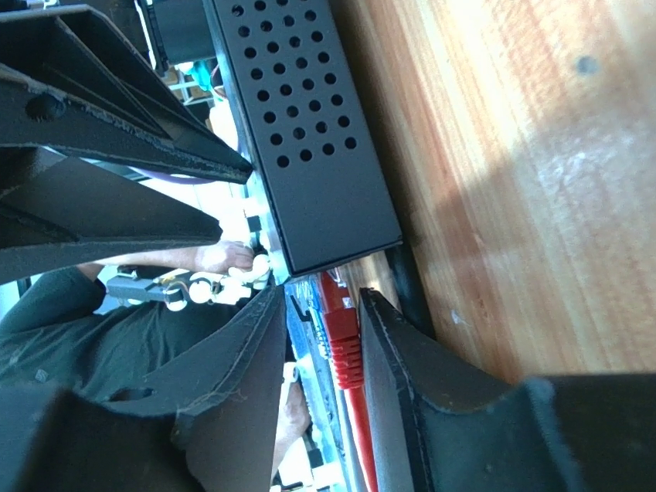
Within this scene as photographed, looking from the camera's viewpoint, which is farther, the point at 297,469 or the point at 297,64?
the point at 297,469

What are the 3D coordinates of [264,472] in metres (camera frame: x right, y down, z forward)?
(-0.012, 0.042, 0.092)

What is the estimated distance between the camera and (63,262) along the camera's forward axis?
0.542 feet

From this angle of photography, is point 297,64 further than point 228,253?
No

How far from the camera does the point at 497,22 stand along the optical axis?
6.4 centimetres

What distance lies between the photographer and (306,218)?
10.7cm

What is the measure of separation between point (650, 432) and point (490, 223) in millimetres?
52

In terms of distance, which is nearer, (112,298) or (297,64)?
(297,64)

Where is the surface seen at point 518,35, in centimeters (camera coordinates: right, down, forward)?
(2.3, -2.6, 6.1)

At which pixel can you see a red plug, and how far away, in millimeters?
[341, 339], 142 millimeters

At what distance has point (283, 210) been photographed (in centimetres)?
10.7

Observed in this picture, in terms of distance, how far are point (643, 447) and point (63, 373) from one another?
1.061m

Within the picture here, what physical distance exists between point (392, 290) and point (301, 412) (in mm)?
922

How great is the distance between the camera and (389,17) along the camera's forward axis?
0.098 m

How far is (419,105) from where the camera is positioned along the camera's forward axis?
9.6 cm

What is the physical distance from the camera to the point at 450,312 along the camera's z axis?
10.8 cm

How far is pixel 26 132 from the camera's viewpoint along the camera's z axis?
128 mm

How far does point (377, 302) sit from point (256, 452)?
52 millimetres
